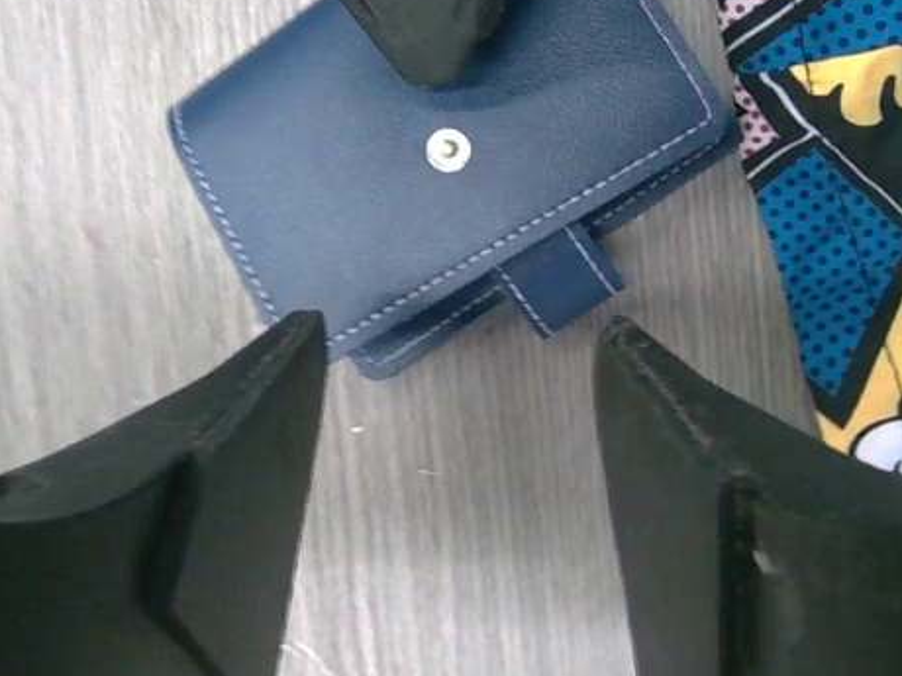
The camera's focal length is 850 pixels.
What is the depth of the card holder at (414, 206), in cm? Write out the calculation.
True size ~ 10.4 cm
Edges: (246, 283), (673, 23)
Size in the image = sqrt((673 - 246)**2 + (283 - 23)**2) = 500 px
Distance = focal length * true size / size in the image = 850 * 10.4 / 500 = 17.7 cm
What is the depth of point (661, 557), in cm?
10.0
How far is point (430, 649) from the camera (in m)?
0.21
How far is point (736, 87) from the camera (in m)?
0.18
